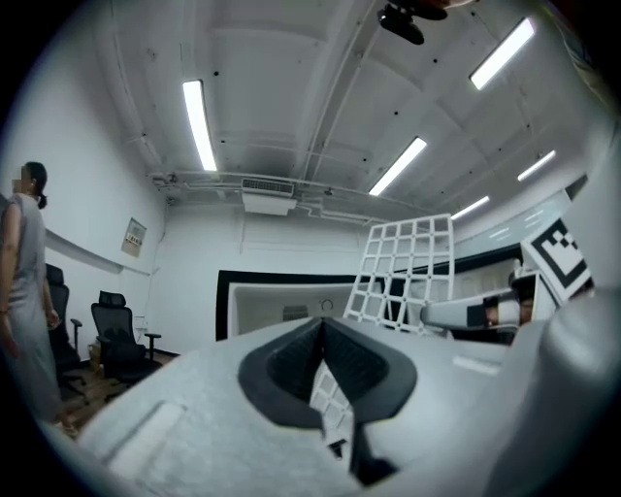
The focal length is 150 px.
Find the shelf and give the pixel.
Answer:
(407, 263)

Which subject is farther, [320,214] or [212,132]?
[320,214]

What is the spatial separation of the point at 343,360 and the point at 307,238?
9.810ft

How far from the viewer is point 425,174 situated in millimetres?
2675

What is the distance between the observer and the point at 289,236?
2955 mm

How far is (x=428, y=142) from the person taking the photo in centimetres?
191.0

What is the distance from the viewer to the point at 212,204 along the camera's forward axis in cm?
266.7

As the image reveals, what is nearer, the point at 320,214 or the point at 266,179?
the point at 266,179

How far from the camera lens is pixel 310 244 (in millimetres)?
3035

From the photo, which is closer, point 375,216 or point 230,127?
point 230,127

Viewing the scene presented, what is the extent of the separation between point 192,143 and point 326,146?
2.124 meters

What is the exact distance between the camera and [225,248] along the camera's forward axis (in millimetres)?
2517

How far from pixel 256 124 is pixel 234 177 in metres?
1.081

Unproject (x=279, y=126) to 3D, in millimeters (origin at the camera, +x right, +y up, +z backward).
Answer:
(-495, 1772, -1759)

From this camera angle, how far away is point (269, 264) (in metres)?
2.670

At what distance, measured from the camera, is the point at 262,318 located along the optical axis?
41.4cm

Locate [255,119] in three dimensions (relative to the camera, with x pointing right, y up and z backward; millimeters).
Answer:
(-823, 1811, -1604)

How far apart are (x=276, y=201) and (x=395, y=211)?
314.2 cm
